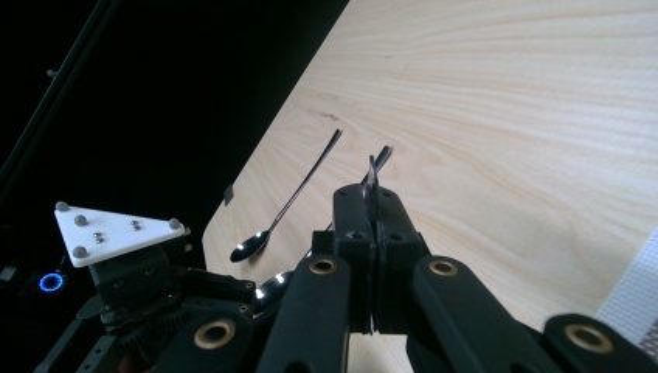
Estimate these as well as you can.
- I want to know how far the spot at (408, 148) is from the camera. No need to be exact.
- 0.26 m.
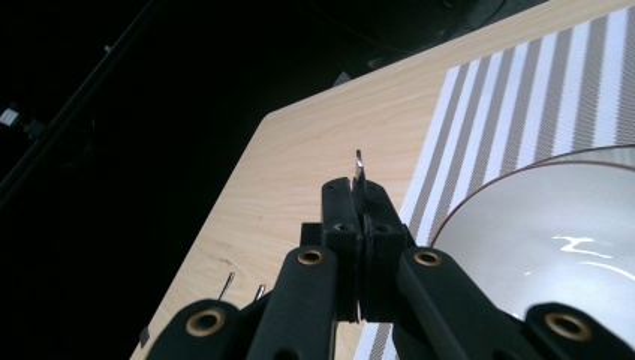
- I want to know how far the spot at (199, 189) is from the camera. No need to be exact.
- 1.27 m.
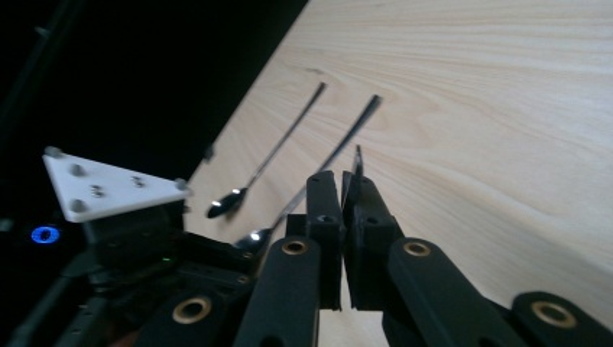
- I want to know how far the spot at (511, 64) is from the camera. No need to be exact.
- 0.16 m.
